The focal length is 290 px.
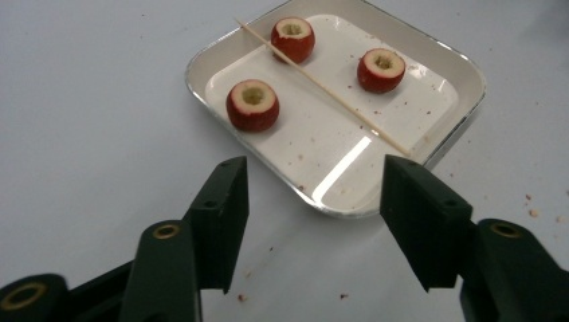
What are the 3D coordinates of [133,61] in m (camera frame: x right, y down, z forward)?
(-0.110, -0.073, 0.211)

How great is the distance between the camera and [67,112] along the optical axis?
187mm

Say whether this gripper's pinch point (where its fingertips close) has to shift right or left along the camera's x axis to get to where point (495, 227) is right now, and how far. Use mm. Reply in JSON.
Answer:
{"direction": "right", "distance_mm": 38}

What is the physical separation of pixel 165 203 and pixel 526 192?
20.1 cm

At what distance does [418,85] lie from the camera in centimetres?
19.9

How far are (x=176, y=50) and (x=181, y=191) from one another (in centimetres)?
11.8

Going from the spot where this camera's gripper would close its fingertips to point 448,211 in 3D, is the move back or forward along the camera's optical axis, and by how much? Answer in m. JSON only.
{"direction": "back", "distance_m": 0.048}

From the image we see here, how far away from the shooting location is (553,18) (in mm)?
245

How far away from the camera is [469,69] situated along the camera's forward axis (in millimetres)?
190

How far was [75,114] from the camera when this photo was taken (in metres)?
0.186

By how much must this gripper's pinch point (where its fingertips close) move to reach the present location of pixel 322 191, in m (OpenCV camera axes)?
(0.011, 0.009, 0.045)

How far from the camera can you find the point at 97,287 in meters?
0.060

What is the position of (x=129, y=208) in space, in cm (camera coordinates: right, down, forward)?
(-8.3, 2.5, 15.5)

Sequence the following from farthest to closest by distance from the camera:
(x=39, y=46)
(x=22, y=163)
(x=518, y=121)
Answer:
1. (x=39, y=46)
2. (x=518, y=121)
3. (x=22, y=163)

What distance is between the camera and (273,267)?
0.141 m

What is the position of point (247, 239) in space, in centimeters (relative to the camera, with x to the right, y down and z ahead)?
(-1.9, 4.0, 14.7)

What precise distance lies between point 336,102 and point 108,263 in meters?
0.156

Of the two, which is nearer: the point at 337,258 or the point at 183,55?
the point at 337,258

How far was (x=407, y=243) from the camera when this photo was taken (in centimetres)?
8.1

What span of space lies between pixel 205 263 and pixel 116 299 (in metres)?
0.020

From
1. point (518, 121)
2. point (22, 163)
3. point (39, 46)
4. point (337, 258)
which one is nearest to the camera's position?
point (337, 258)

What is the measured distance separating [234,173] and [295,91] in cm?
12.1

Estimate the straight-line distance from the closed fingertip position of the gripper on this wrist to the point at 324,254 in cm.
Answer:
5.0

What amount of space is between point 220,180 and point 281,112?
110mm

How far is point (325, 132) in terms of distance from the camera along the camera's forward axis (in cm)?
17.8

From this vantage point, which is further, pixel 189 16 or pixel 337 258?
pixel 189 16

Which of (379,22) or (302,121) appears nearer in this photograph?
(302,121)
